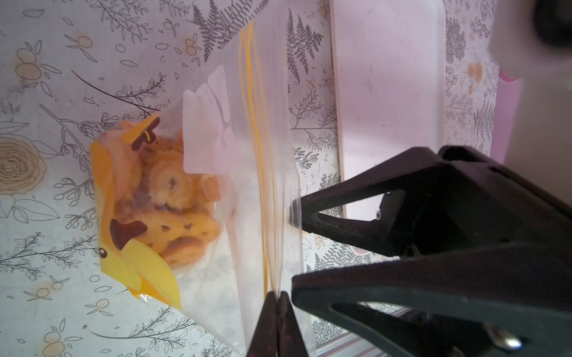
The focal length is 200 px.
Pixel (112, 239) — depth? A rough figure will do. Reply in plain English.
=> Pixel (112, 239) sits about 5 in away.
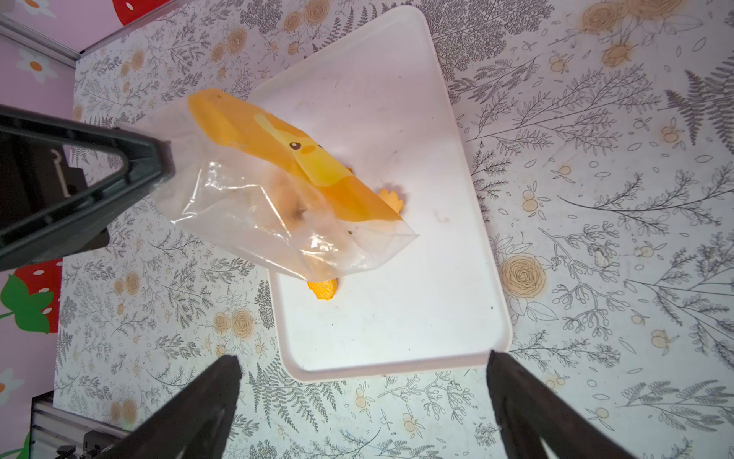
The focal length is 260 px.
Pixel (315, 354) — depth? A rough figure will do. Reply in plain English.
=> Pixel (315, 354) sits about 13 in away.
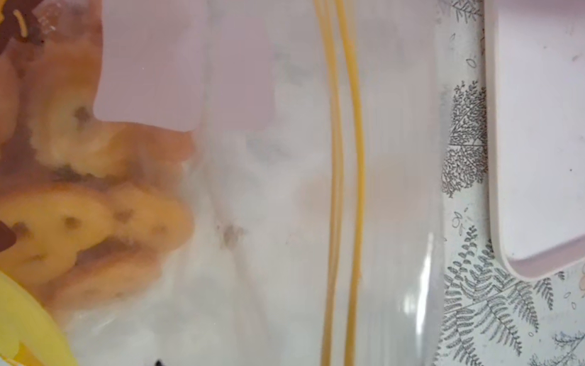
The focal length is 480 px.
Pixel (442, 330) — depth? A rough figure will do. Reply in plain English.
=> Pixel (442, 330) sits about 12 in away.
